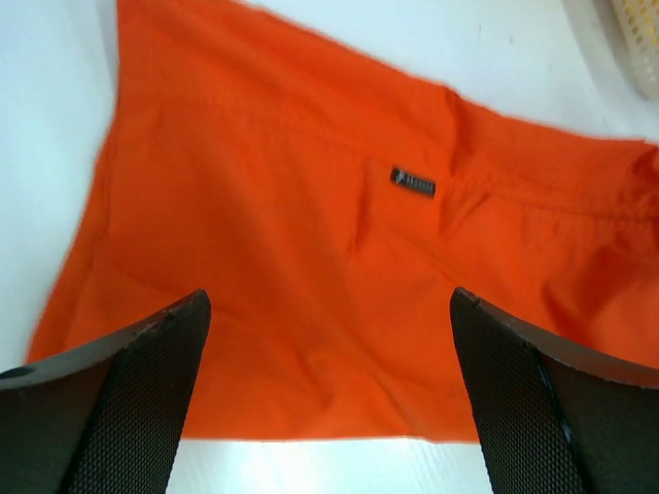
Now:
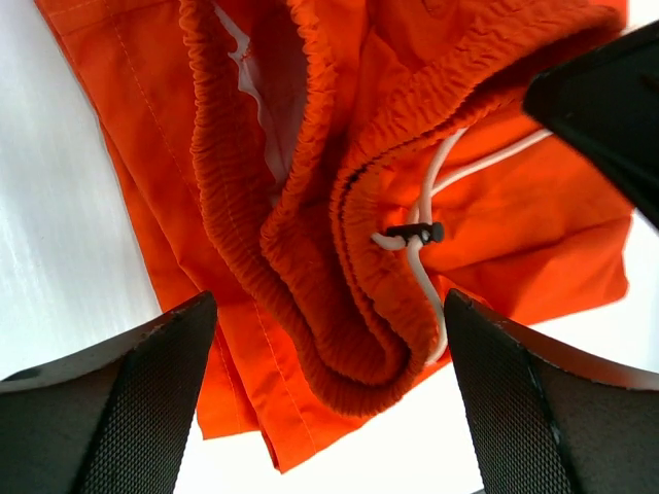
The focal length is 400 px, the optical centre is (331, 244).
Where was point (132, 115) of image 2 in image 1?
hidden
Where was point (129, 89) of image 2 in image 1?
hidden
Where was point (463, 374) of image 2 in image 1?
on the gripper
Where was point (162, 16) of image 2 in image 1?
hidden
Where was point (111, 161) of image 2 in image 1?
hidden
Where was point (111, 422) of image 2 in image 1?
on the gripper
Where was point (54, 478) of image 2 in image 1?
on the gripper
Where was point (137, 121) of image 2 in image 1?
hidden
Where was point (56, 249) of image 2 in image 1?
out of view
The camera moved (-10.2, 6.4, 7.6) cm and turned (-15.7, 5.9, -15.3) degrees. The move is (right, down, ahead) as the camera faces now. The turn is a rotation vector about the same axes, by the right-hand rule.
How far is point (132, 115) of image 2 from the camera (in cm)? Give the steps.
In image 1: hidden, so can't triangulate
Estimated depth ≈ 16.0 cm
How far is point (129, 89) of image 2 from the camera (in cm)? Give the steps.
In image 1: hidden, so can't triangulate
Estimated depth ≈ 15.8 cm
